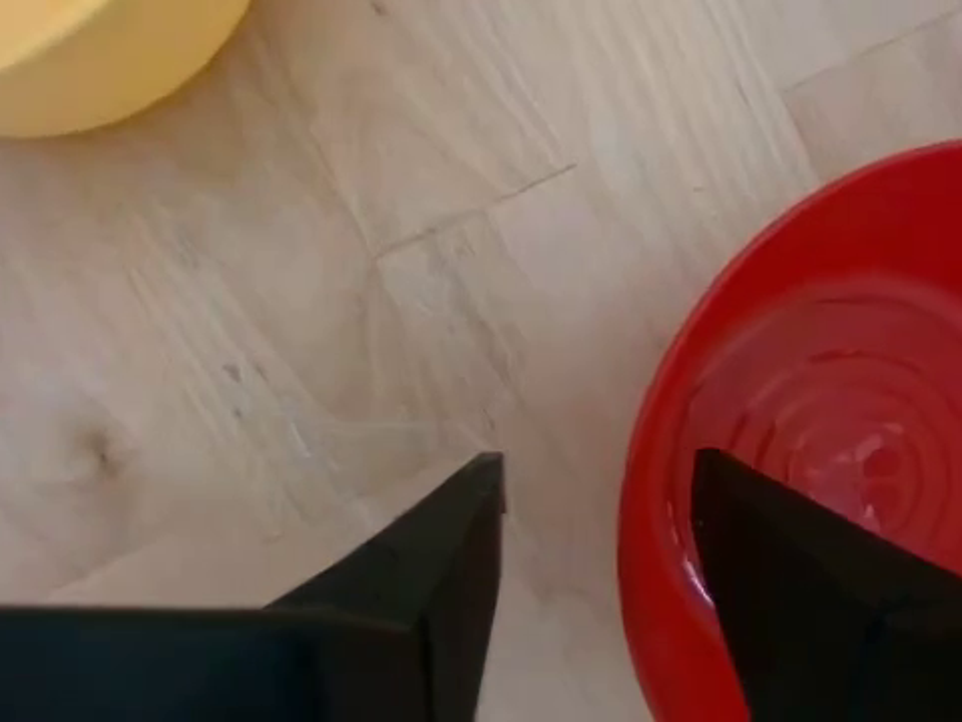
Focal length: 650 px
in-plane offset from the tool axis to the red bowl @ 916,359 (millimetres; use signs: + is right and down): (69, -10)
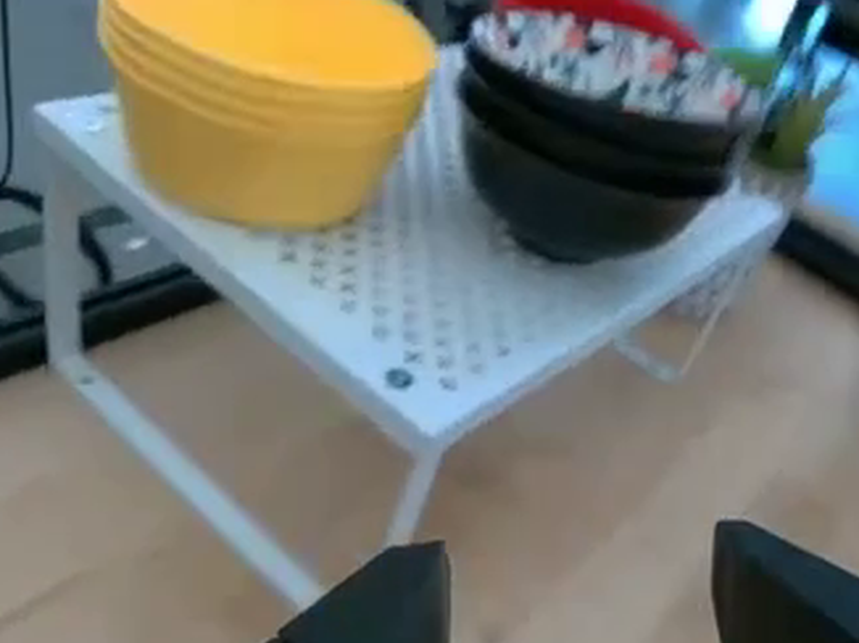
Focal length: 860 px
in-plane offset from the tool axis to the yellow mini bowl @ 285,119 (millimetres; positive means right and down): (-78, -48)
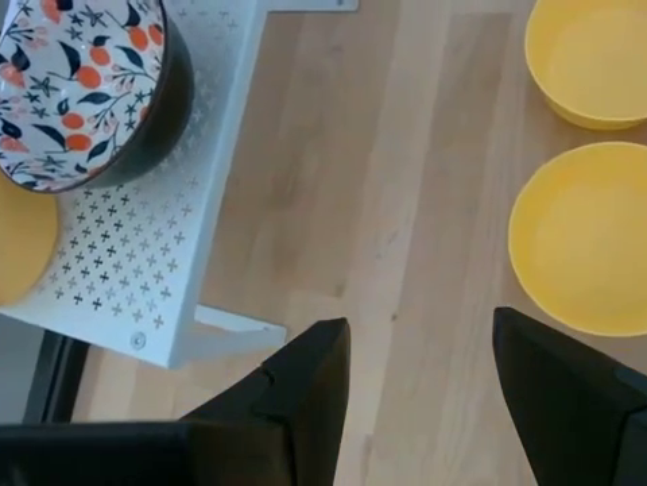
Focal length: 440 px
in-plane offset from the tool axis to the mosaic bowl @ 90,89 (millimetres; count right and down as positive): (-177, -56)
